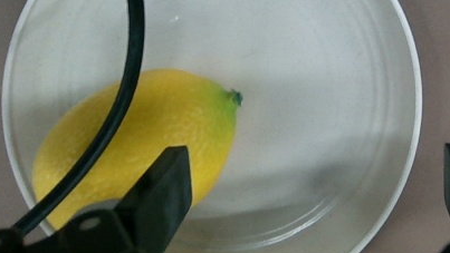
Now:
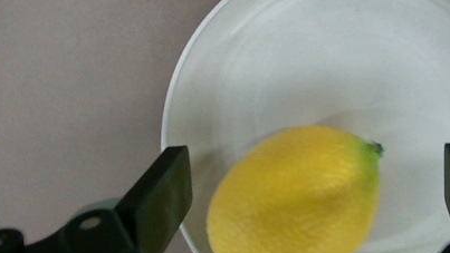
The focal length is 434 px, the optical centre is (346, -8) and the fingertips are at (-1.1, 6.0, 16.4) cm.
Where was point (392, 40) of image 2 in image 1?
out of view
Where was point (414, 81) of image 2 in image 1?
[292, 38]
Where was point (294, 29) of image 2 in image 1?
out of view
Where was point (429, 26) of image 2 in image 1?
out of view
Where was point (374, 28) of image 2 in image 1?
out of view
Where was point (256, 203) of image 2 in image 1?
[84, 140]
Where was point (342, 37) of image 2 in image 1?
out of view
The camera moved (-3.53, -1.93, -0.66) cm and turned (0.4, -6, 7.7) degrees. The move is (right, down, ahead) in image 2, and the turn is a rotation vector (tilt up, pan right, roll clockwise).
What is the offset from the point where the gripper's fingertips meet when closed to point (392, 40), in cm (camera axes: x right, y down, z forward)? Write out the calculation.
Same point in image 1: out of view, so can't triangulate
Estimated depth ≈ 22.5 cm
Right of the camera = (x - centre x) · depth / focal length = (392 - 346) · 22.5 / 434 = 2.4 cm
Down from the camera = (y - centre y) · depth / focal length = (40 - (-8)) · 22.5 / 434 = 2.5 cm
Offset = (right, down, depth) - fingertips = (2.4, 2.5, 22.5) - (-1.1, 6.0, 16.4) = (3.5, -3.5, 6.1) cm
Would closing now pinch that exact spot? no
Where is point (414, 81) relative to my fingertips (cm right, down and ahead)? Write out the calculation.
Same point in image 1: (292, 38)
Lens distortion: small
Without the rotation = (292, 38) rotated by (-0.4, 6, -7.7) degrees = (344, 44)
Shift in x = 344 - 414 = -70 px
Pixels from centre = 344 - 346 = -2 px
Depth = (focal length · move right - pixels from centre · move ahead) / shift = (434 · (-3.53) - (-2) · (-0.66)) / (-70) = (-1532.02 - 1.32) / (-70) = -1533.34 / (-70) = 21.9 cm
Right of the camera = (x - centre x) · depth / focal length = (414 - 346) · 21.9 / 434 = 3.4 cm
Down from the camera = (y - centre y) · depth / focal length = (81 - (-8)) · 21.9 / 434 = 4.5 cm
Offset = (right, down, depth) - fingertips = (3.4, 4.5, 21.9) - (-1.1, 6.0, 16.4) = (4.5, -1.5, 5.5) cm
Would closing now pinch that exact spot? no
